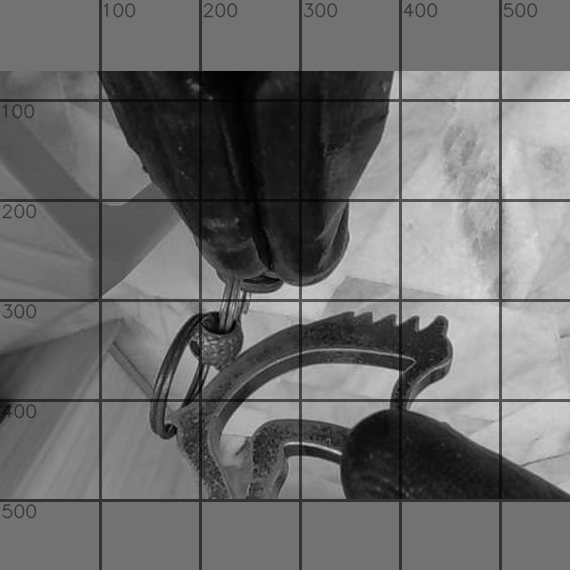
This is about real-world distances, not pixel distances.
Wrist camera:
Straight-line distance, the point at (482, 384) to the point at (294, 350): 43.7 in.
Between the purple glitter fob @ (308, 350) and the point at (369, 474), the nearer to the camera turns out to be the point at (369, 474).
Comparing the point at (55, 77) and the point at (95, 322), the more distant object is the point at (95, 322).
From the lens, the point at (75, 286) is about 18.9 in away.
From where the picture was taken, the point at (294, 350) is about 4.5 in away.
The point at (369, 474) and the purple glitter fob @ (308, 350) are 1.7 in apart.
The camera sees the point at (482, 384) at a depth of 43.5 in.
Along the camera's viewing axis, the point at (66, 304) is 19.6 in out.
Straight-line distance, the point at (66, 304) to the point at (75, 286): 1.2 in.
